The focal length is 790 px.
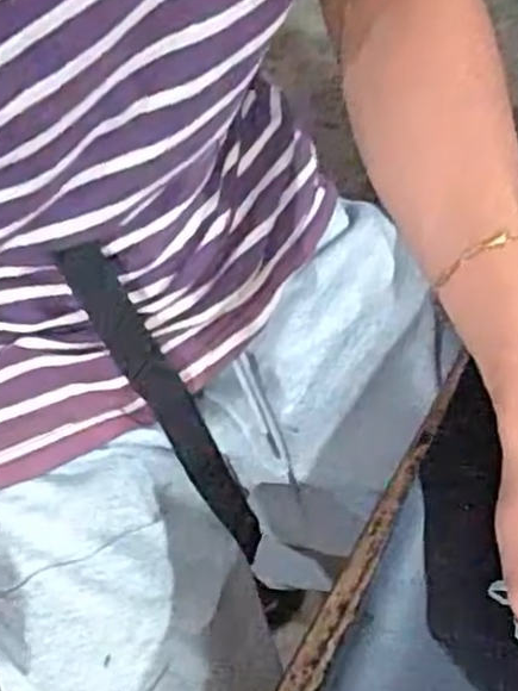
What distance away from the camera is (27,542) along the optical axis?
0.388 metres

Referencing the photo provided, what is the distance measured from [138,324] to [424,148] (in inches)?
6.35

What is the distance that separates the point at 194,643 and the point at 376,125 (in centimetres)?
28.0

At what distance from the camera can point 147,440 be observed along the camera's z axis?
0.431 metres

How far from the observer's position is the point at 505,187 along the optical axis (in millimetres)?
379

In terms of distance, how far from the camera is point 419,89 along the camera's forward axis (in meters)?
0.396

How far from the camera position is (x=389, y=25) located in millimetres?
407

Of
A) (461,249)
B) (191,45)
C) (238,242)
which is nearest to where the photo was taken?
(191,45)

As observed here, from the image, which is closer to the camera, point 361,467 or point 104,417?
point 104,417

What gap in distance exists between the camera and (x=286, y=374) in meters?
0.495

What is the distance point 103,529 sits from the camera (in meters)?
0.405

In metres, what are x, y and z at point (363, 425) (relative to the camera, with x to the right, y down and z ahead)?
(0.066, 0.052, 0.511)

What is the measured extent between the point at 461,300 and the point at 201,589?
212mm

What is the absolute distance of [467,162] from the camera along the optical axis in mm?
382

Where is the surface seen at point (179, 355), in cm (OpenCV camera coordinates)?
(-4.5, 0.6, 44.6)

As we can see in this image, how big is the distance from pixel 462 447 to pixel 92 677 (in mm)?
211

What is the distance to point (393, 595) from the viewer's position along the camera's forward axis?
324 millimetres

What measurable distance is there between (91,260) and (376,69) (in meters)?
0.165

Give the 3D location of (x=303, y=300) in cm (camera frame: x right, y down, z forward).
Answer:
(2.5, -2.5, 49.4)

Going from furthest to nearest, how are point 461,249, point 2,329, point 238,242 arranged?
point 238,242 → point 2,329 → point 461,249

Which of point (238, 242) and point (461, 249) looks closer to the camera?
point (461, 249)

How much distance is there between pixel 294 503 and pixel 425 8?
0.455 meters

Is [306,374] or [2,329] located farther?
[306,374]
